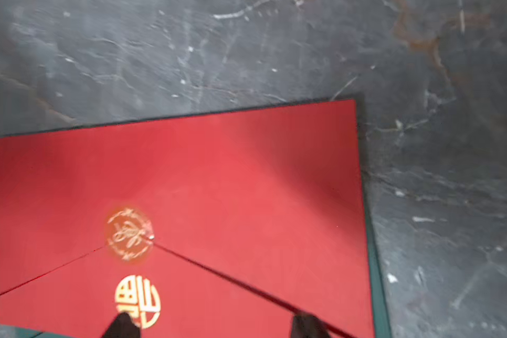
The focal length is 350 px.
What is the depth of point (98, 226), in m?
0.188
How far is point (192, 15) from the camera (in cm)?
15.8
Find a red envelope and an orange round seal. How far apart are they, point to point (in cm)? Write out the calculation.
Red envelope: pixel (194, 222), depth ~ 16.8 cm
Orange round seal: pixel (128, 226), depth ~ 18.1 cm
Gap in the image plane ~ 3.5 cm
Depth gap = 18.1 - 16.8 = 1.3 cm
Straight-line distance = sqrt(gap in the image plane**2 + depth gap**2) = sqrt(3.5**2 + 1.3**2) = 3.7 cm
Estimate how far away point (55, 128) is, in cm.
19.2
